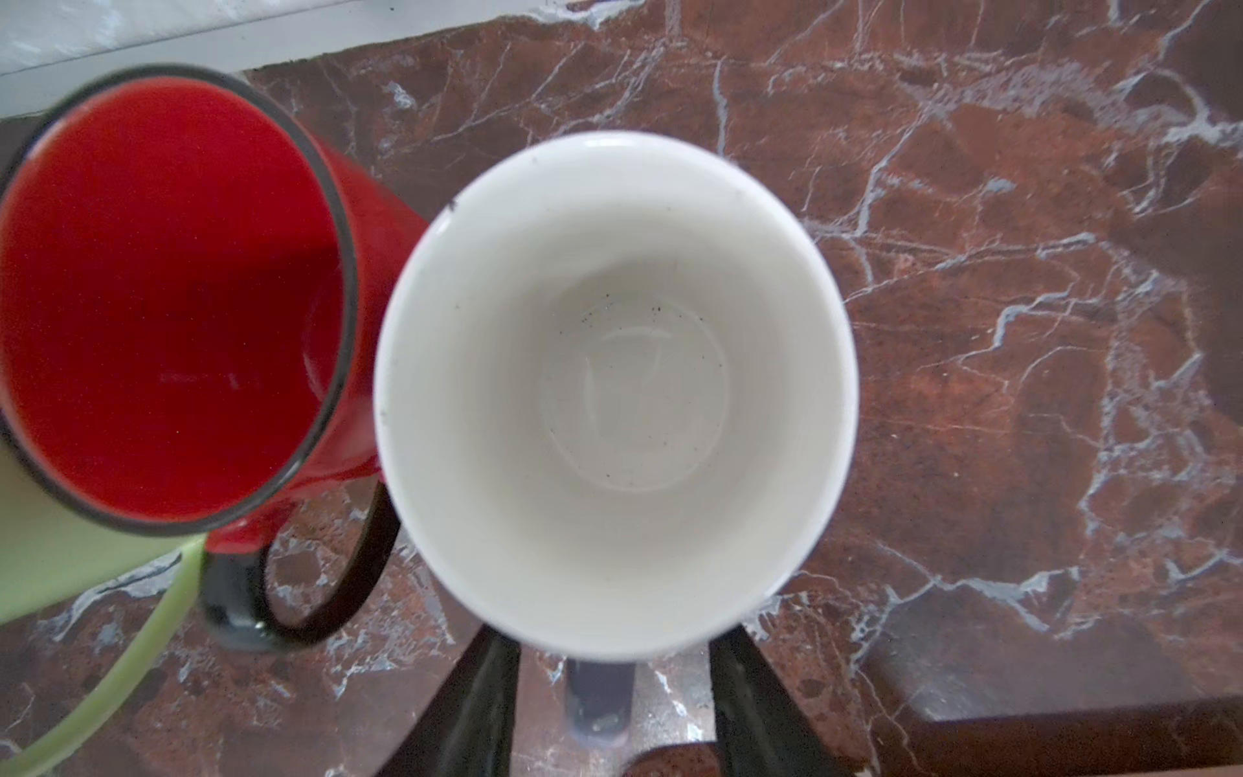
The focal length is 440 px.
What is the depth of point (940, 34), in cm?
15.2
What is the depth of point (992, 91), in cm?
15.0
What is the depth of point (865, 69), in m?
0.154
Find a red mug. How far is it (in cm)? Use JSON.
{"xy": [179, 212], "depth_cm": 11.2}
